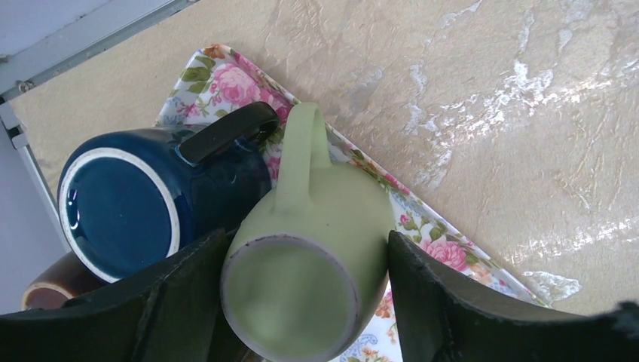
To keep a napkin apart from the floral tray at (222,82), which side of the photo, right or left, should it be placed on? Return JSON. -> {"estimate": "right"}
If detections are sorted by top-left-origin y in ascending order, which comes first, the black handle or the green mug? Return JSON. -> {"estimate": "the black handle"}
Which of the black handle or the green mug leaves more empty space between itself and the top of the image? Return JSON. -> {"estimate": "the green mug"}
